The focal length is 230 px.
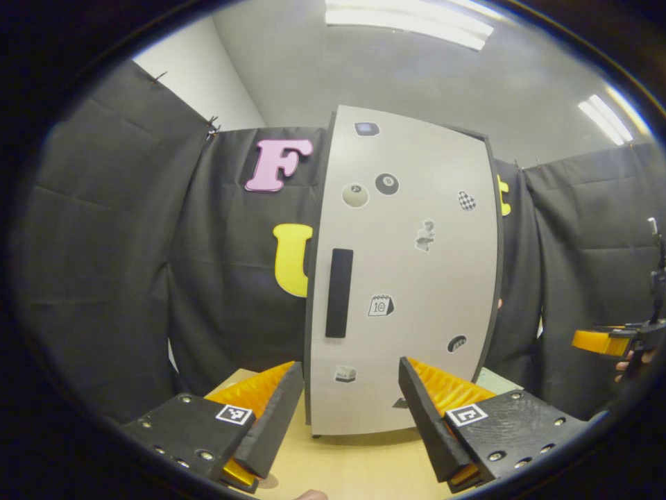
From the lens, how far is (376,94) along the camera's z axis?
1594 mm

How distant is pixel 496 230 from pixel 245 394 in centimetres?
44.1

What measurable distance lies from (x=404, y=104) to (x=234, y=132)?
5.238 feet

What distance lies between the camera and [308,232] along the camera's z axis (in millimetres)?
957

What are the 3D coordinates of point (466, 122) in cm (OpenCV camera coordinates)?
(127.3, -144.5, 153.7)

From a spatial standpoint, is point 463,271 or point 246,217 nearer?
point 463,271

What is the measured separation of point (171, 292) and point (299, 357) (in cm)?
72.5

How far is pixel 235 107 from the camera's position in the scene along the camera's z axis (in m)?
1.539

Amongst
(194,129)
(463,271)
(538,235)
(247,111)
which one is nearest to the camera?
(463,271)

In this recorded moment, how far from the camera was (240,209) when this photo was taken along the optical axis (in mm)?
998

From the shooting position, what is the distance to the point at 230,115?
4.919 ft

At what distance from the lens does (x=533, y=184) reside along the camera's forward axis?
2.665ft

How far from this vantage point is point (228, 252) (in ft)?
3.110

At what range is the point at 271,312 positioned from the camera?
0.898 meters

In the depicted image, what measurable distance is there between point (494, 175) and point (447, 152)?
0.119 metres

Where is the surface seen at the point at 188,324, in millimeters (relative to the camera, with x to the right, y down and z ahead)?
(-725, 409, 869)

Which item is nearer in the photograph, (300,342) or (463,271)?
(463,271)

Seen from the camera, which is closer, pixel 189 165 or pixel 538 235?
pixel 538 235

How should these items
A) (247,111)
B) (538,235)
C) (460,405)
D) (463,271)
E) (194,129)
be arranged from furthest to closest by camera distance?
(247,111)
(194,129)
(538,235)
(463,271)
(460,405)

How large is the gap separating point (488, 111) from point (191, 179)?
2.427m

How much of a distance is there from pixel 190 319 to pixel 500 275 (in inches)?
47.26

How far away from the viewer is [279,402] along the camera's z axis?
0.285 ft

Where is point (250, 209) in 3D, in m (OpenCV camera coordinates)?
(-0.401, -0.221, 1.000)
